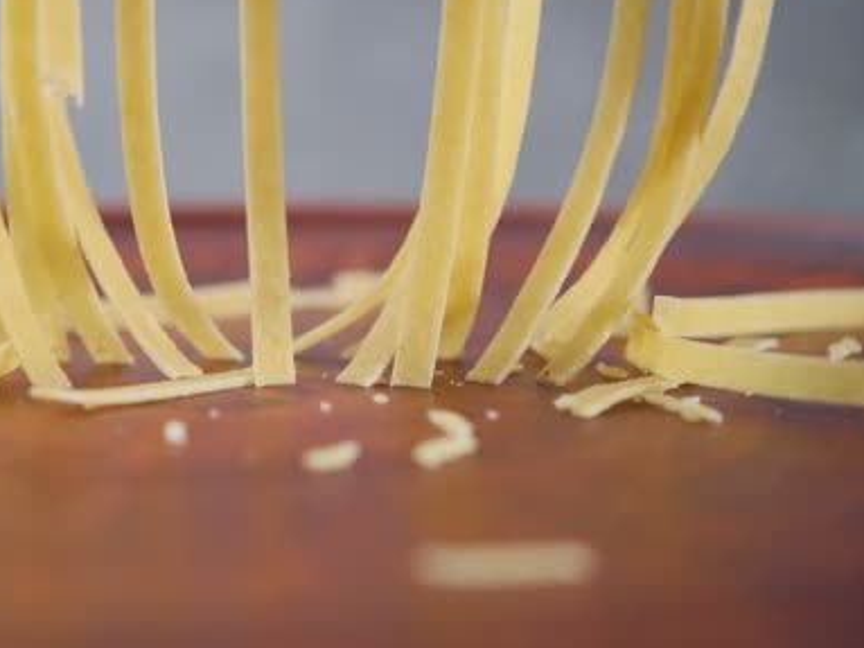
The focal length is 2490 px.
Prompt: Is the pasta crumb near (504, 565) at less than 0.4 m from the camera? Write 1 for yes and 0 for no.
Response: 1

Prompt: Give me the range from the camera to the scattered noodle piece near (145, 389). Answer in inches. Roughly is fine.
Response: roughly 11 in

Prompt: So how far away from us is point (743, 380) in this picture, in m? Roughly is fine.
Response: roughly 0.30 m

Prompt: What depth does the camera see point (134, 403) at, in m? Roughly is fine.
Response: roughly 0.29 m

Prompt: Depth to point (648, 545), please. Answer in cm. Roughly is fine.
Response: roughly 23 cm

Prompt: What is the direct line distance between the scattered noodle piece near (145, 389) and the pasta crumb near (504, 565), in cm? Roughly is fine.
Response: roughly 7 cm

